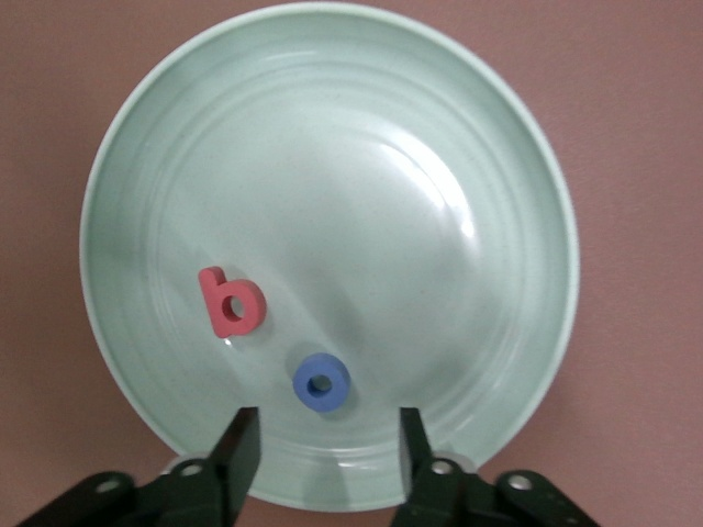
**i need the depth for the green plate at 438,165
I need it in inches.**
From the viewpoint of this photo, the green plate at 438,165 is 6.6 in away.

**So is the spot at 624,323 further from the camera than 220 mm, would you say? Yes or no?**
no

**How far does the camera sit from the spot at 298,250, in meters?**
The distance between the lens and the spot at 298,250 is 0.184 m.

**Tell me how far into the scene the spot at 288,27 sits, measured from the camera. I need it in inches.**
The spot at 288,27 is at a depth of 6.0 in.

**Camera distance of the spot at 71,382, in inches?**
The distance between the lens and the spot at 71,382 is 8.6 in.

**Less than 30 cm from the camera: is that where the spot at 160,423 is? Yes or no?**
yes

